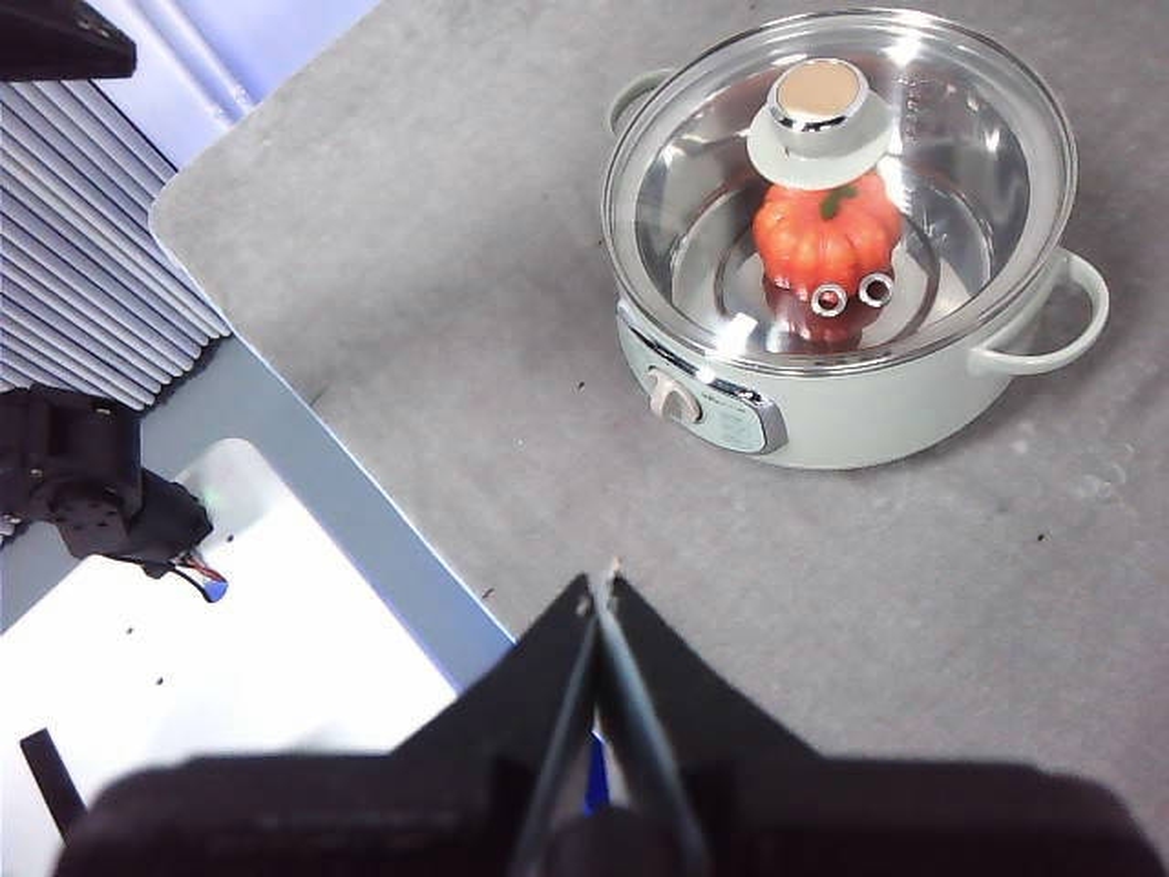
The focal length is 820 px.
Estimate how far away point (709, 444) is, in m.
0.540
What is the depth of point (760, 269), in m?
0.551
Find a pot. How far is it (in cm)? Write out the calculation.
Pixel: (859, 391)
Edges: (616, 289), (1074, 187)
Size in pixels = √((1074 - 616)² + (289 - 187)²) = 469 px
Physical size ≈ 22.8 cm
Depth = focal length · physical size / size in pixels = 820 · 22.8 / 469 = 39.9 cm
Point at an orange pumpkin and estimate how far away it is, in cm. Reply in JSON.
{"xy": [830, 236], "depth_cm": 46.3}
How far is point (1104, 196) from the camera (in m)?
0.545
